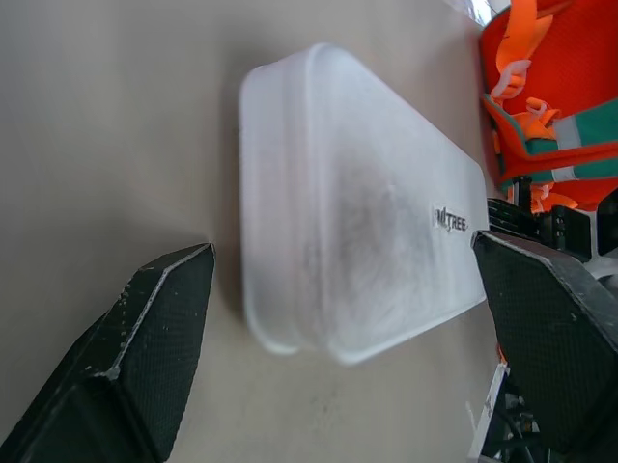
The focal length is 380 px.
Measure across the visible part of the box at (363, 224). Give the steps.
Physical size ≈ 8.4 cm
Edge pixels: (361, 64), (366, 359)
Apparent size = √((366 - 361)² + (359 - 64)²) = 295 px
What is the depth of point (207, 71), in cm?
10.6
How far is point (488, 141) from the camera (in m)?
0.366
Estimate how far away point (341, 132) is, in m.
0.098
